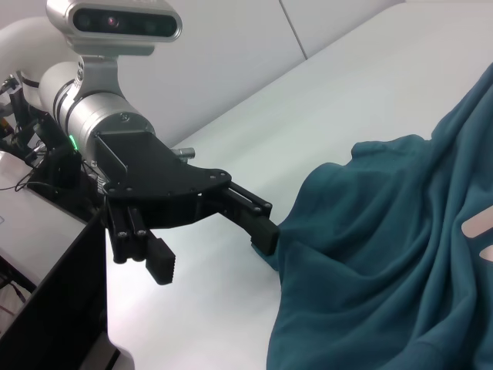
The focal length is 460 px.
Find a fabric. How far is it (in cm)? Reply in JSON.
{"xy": [387, 287], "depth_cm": 30.9}
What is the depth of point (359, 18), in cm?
83.5
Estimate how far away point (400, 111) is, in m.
0.498
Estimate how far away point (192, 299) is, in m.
0.417
